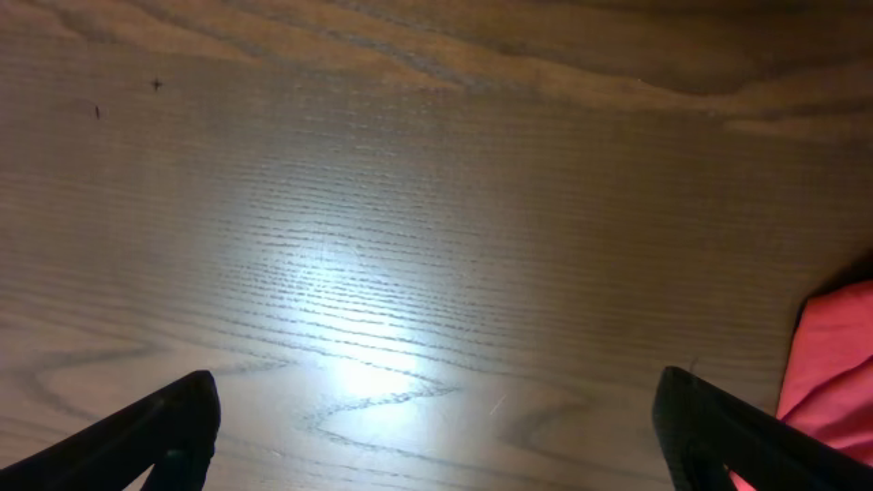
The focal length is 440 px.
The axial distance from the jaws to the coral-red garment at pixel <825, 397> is 137 mm.
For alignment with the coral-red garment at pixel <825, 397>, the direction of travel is right.
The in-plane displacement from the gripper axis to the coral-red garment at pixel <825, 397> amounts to 242 mm to the right and 128 mm down.
